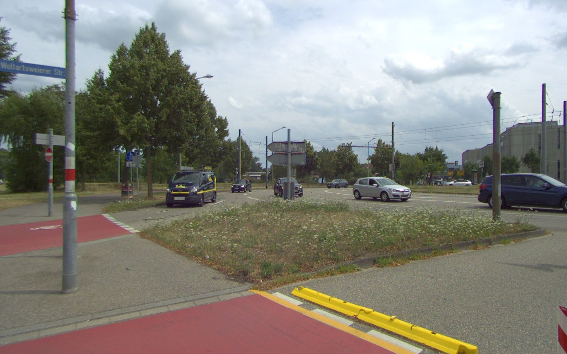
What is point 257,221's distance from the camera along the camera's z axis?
9.30 meters

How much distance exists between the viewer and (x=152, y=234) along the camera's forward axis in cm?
828

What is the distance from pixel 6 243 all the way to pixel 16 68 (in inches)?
154

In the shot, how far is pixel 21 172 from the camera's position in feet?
120

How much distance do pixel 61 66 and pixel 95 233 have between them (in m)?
5.65

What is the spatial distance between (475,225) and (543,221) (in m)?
4.80

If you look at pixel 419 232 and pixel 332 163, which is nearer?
pixel 419 232

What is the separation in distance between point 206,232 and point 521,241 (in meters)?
7.13

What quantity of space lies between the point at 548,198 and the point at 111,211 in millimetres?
18837

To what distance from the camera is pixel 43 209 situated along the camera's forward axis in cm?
1550

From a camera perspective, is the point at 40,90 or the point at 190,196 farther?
the point at 40,90

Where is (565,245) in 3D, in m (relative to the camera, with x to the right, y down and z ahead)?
(5.83, 1.36, 7.17)

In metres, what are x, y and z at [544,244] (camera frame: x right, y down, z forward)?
(5.56, 1.38, 7.38)

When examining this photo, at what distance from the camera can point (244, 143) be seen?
66900 mm

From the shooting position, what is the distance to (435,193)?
25464 millimetres

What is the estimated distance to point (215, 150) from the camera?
44516 mm

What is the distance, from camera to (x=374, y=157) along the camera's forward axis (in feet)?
253

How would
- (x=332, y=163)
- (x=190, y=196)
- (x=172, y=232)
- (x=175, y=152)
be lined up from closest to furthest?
(x=172, y=232) → (x=190, y=196) → (x=175, y=152) → (x=332, y=163)

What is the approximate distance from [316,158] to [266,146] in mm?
52367

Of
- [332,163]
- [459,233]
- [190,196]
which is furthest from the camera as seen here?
[332,163]

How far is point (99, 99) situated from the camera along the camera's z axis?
21245mm

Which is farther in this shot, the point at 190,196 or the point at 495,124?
the point at 190,196

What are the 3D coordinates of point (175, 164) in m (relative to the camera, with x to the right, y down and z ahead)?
(-10.55, -1.15, 33.07)
